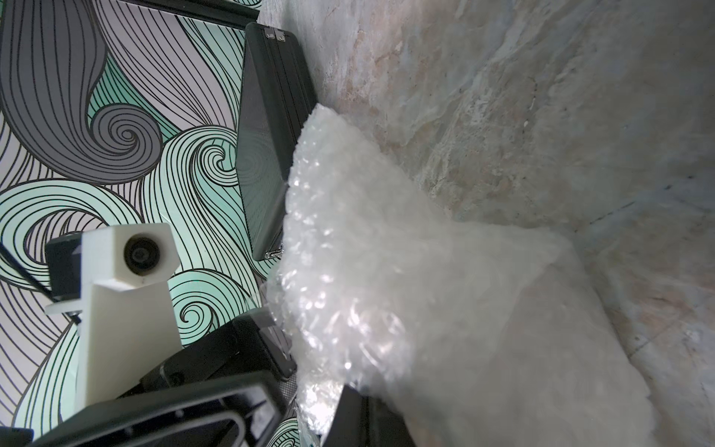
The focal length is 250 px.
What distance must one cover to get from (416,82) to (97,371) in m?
0.234

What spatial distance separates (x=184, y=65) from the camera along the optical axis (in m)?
0.479

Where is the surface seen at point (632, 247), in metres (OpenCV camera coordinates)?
(0.108, 0.010, 0.101)

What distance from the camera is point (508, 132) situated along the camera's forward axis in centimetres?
13.5

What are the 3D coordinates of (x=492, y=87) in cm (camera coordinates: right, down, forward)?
(7.1, -6.9, 14.0)

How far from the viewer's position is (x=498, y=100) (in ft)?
0.451

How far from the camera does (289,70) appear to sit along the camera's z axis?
1.007ft

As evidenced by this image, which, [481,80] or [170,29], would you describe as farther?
[170,29]

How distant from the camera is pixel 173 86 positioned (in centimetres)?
47.2

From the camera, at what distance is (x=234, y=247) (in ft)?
1.814

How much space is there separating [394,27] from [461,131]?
10.3cm

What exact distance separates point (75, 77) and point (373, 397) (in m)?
0.625

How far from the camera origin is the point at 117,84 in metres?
0.428

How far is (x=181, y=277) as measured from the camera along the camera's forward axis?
50.1 cm

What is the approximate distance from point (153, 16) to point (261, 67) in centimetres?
34.3

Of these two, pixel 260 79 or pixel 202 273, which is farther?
pixel 202 273

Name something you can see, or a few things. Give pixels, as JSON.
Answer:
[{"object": "bubble wrap", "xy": [386, 270]}]

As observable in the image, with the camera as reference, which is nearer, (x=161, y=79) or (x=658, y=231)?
(x=658, y=231)
